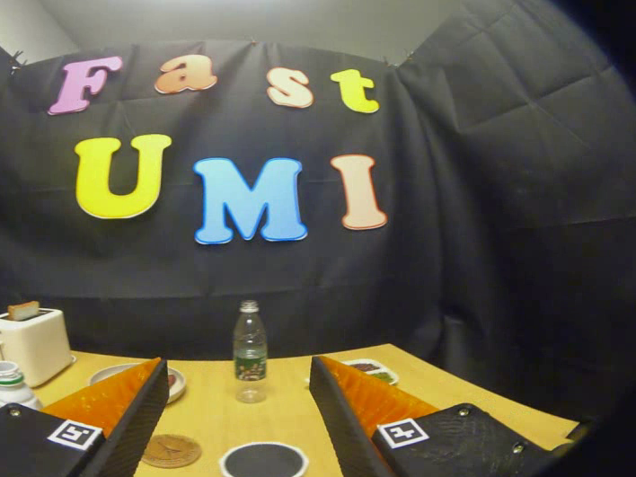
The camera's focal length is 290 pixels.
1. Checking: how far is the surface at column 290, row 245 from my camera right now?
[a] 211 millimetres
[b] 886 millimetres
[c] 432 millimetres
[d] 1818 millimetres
b
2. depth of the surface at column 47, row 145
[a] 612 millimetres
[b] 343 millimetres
a
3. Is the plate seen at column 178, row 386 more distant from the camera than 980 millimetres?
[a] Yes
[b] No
b
